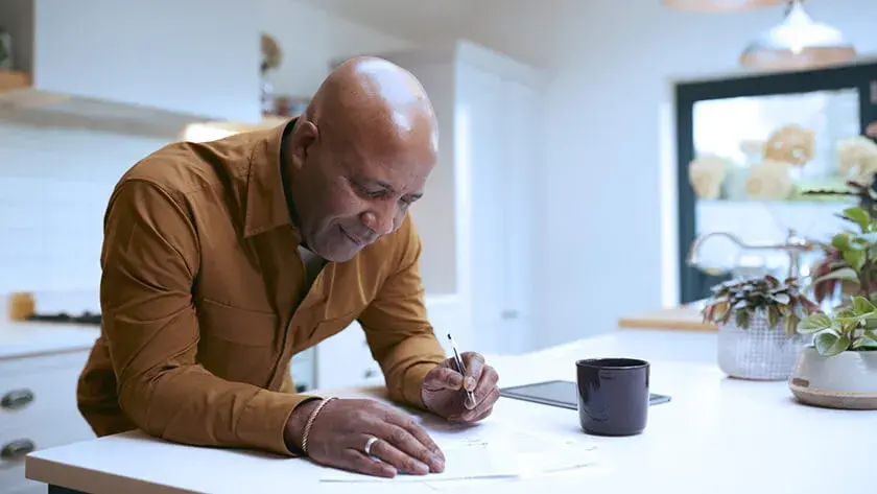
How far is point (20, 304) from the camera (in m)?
2.934
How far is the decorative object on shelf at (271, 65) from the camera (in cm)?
378.5
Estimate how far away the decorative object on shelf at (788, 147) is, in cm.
306.1
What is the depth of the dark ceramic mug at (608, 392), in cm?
112.9
